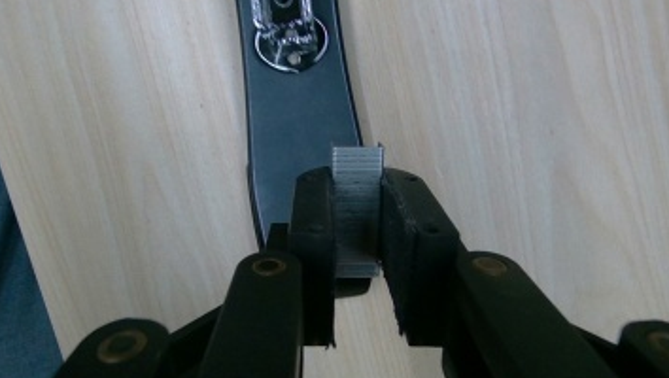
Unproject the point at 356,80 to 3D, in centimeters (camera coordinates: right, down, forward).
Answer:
(0.9, -4.7, 17.4)

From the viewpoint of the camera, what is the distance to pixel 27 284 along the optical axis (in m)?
0.234

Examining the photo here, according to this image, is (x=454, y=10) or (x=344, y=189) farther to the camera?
(x=454, y=10)

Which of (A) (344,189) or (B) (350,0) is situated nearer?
(A) (344,189)

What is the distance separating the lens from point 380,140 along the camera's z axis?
0.585 ft

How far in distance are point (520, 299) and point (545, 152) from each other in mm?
136

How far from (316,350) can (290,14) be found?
14.7 cm

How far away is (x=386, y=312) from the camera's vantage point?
19.0 cm

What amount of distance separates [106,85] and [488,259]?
16.9cm

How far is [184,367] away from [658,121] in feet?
0.683

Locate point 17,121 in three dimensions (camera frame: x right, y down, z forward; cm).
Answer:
(-14.0, -3.0, 17.4)

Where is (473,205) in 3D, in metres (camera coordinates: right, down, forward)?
(0.061, 0.007, 0.183)

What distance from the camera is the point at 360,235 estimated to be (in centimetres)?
10.4

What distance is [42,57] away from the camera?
170 mm

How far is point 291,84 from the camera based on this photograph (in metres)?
0.158

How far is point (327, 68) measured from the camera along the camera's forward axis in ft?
0.515

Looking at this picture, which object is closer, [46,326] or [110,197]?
[110,197]

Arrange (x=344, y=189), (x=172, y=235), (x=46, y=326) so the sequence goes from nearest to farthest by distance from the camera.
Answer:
1. (x=344, y=189)
2. (x=172, y=235)
3. (x=46, y=326)

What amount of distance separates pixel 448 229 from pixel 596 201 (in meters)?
0.143

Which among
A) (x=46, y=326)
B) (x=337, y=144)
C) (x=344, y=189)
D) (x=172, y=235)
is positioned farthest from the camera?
(x=46, y=326)

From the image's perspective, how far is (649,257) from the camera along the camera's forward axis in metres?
0.189

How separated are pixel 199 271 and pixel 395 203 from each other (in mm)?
128

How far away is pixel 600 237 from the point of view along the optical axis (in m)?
0.187
